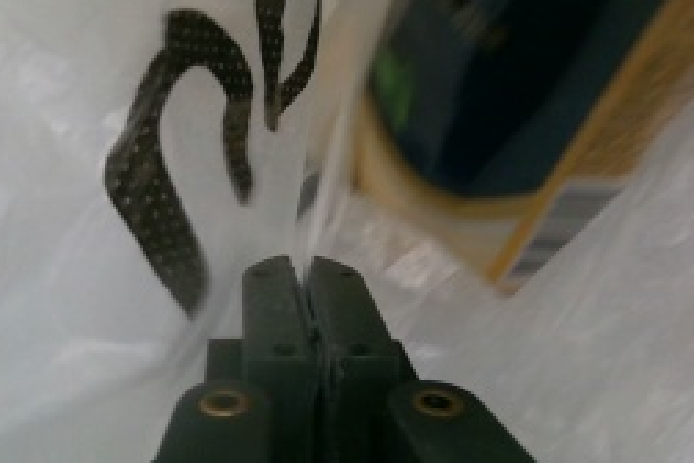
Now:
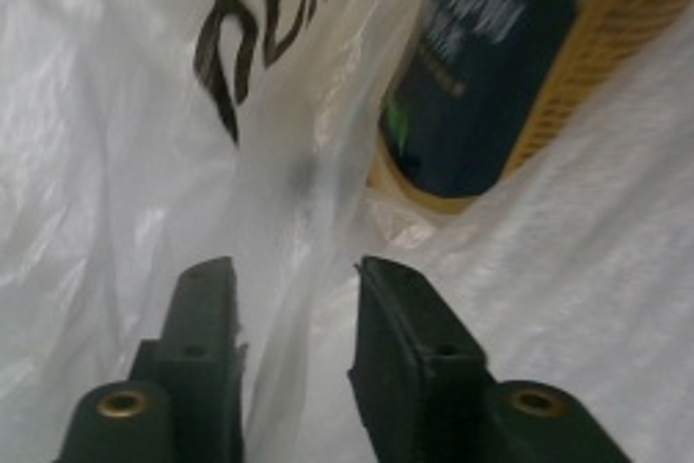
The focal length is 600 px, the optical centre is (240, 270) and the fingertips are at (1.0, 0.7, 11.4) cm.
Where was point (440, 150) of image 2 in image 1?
[462, 125]
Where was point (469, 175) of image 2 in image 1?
[503, 162]
